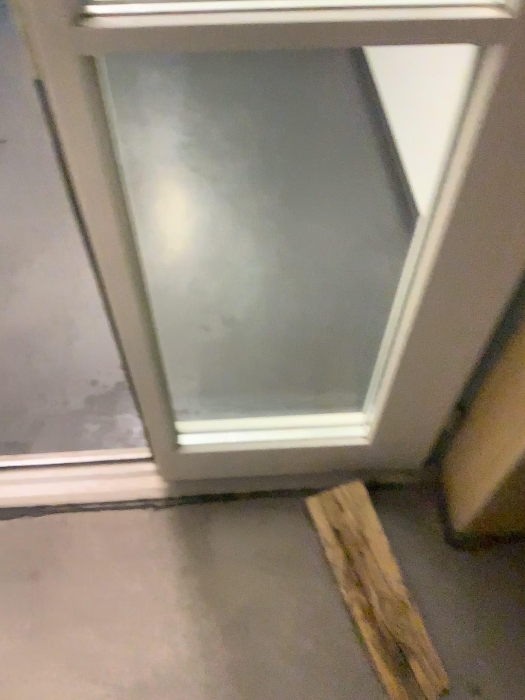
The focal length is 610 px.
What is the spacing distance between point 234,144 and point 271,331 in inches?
29.5

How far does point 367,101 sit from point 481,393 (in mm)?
1294

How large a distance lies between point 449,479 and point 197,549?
50cm

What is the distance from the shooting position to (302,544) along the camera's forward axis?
3.88 ft

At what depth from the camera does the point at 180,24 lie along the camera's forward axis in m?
0.54

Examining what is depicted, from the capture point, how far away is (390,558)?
1.12m

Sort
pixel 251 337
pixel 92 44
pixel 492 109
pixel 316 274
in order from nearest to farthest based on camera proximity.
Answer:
pixel 92 44 → pixel 492 109 → pixel 251 337 → pixel 316 274

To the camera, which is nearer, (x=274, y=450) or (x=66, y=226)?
(x=274, y=450)

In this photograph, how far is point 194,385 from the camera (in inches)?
54.6

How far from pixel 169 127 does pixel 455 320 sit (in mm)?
1377

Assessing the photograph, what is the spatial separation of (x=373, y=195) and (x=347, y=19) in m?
1.30

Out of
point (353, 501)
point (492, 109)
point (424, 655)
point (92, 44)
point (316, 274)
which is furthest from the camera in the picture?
point (316, 274)

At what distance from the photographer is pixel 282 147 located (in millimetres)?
1914

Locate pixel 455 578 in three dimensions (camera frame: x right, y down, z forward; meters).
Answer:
(0.36, 0.43, 1.14)

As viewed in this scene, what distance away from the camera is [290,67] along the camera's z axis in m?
2.20

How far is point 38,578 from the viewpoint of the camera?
114cm

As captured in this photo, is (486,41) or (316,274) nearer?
(486,41)

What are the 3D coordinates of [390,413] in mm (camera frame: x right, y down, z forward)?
(232, 116, 1108)

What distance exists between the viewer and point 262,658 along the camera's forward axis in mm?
1068

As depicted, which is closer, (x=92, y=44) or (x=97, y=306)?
(x=92, y=44)

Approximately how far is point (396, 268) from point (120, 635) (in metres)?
1.08

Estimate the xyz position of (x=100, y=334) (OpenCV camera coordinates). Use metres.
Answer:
(-0.41, -0.04, 1.53)

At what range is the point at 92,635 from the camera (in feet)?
3.57
